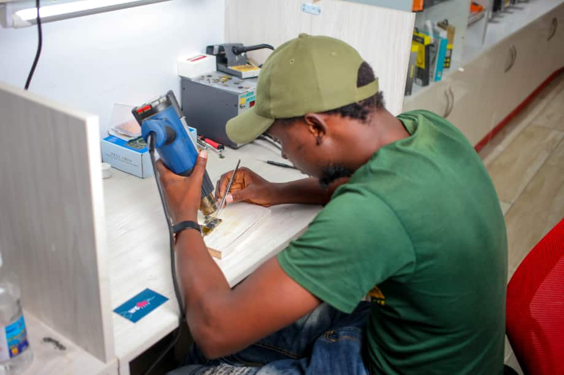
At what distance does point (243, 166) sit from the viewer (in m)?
1.69

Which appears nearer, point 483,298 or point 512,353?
point 483,298

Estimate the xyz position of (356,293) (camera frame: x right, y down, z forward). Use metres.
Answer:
(0.12, 0.17, 0.92)

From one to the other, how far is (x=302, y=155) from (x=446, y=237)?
0.32 m

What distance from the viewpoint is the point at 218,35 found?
2.02 m

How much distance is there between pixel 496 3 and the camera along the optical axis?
3744mm

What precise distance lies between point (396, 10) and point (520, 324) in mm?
961

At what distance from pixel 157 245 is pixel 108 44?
683 mm

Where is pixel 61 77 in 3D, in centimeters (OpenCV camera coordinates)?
(-60, -30, 154)

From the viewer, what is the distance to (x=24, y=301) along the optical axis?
1.04m

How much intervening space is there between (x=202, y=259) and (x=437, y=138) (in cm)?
51

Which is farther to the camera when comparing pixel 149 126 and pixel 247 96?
pixel 247 96

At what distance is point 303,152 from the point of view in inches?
43.2

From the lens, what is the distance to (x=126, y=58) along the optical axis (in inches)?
67.2

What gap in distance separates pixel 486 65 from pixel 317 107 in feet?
7.67

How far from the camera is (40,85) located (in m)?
1.50

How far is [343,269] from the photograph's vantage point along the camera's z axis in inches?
35.6

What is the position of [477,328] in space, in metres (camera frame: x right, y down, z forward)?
(0.36, 0.26, 1.04)

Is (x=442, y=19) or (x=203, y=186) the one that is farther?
(x=442, y=19)

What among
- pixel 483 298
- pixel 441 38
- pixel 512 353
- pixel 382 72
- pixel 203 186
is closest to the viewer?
pixel 483 298

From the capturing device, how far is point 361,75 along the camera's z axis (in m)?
1.08

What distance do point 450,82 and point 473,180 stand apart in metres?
1.84

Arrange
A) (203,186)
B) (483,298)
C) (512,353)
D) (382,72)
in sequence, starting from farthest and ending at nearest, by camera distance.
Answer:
(512,353)
(382,72)
(203,186)
(483,298)
